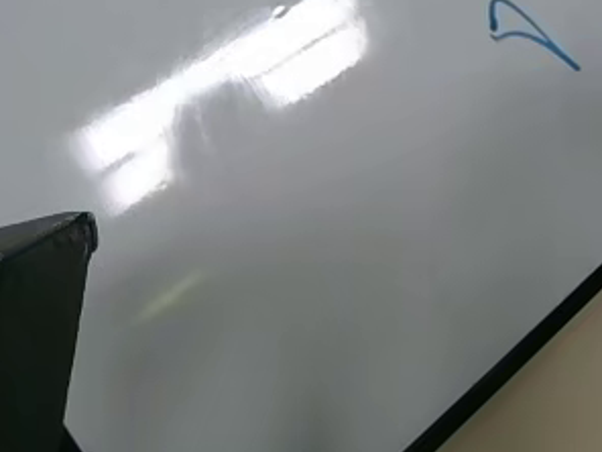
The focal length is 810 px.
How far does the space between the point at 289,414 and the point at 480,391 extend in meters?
0.046

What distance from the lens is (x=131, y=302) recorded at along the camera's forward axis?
159mm

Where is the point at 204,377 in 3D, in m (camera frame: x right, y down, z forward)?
(-0.019, 0.030, 0.162)

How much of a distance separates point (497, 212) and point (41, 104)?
0.107 m

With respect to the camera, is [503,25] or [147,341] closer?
[147,341]

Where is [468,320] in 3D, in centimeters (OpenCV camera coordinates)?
(3.9, 2.2, 18.6)

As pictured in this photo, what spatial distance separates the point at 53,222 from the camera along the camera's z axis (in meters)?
0.097

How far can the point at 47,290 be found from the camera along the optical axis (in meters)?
0.089

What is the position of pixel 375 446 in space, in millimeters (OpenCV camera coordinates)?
(16, 46, 173)

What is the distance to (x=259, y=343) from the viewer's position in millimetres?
167

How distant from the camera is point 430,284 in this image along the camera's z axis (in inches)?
7.26

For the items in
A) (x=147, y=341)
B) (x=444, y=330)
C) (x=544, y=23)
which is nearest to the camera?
(x=147, y=341)

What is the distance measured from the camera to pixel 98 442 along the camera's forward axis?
15.3 cm

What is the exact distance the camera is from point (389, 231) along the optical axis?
0.600ft

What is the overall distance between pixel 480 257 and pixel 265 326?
56 mm

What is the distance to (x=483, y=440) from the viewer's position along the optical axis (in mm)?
180

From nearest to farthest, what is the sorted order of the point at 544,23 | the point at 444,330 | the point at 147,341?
the point at 147,341
the point at 444,330
the point at 544,23

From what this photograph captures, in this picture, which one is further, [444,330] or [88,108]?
[444,330]

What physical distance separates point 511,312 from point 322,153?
59 mm

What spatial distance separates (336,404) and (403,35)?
3.48 inches

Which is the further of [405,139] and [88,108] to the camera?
[405,139]

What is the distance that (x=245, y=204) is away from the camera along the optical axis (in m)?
0.171
